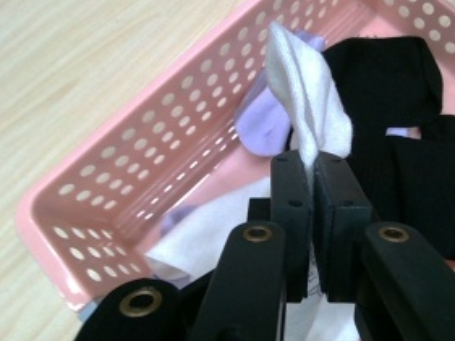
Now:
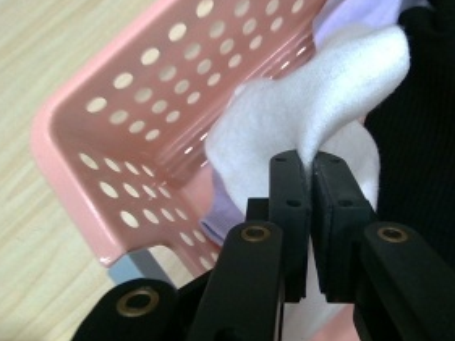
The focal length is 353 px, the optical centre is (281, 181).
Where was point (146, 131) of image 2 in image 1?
[105, 203]
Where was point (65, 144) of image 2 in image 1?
[43, 222]
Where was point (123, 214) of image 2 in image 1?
[88, 270]
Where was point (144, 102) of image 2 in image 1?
[104, 182]
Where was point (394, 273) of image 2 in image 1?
on the gripper
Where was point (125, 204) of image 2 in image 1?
[89, 263]
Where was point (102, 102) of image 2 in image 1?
[71, 187]
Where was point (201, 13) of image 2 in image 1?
[146, 120]
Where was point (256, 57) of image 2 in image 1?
[192, 140]
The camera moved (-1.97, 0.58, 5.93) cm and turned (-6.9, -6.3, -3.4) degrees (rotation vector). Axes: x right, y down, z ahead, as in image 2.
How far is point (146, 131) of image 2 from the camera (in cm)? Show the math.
Same point in image 1: (105, 203)
Lens distortion: small
Corrected for the turn = (105, 203) rotated by (6.9, 6.3, 3.4) degrees = (151, 151)
Disparity in y = 151 − 131 = 20 px
Pixels from centre = 151 − 181 = -30 px
Depth = (focal length × move down − pixels from centre × move ahead) ÷ disparity = (353 × 0.58 − (-30) × 5.93) ÷ 20 = (204.74 − (-177.9)) ÷ 20 = 382.64 ÷ 20 = 19.1 cm
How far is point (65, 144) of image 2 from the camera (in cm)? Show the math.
Same point in image 1: (43, 222)
Lens distortion: small
Corrected for the turn = (43, 222) rotated by (6.9, 6.3, 3.4) degrees = (96, 166)
Disparity in x = 96 − 65 = 31 px
Pixels from centre = 96 − 281 = -185 px
Depth = (focal length × move right − pixels from centre × move ahead) ÷ disparity = (353 × (-1.97) − (-185) × 5.93) ÷ 31 = (-695.41 − (-1097.05)) ÷ 31 = 401.64 ÷ 31 = 13.0 cm
